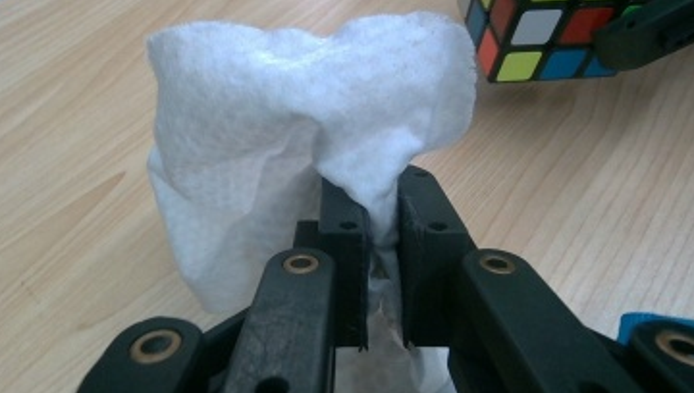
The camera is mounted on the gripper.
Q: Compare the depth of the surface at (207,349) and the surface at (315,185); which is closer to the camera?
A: The surface at (207,349).
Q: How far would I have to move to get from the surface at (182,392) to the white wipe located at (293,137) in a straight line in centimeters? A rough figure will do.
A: About 5cm.
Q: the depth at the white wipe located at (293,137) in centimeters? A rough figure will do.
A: About 9cm.
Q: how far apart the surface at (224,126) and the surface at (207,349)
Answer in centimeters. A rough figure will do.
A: About 5cm.
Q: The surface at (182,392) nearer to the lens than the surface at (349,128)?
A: Yes.
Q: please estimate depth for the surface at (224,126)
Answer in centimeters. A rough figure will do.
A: About 9cm.
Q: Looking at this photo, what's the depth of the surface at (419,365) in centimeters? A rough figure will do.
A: About 9cm.
